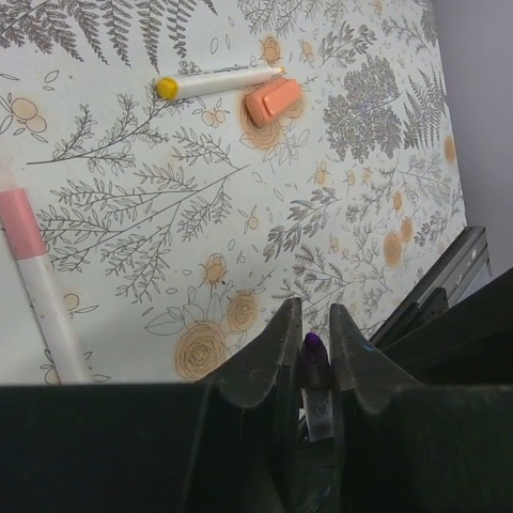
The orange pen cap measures 2.3 centimeters across.
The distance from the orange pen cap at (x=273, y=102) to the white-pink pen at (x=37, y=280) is 18.7 centimeters.
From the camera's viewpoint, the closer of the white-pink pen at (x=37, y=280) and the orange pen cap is the white-pink pen.
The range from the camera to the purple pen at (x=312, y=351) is 12.6 centimeters.
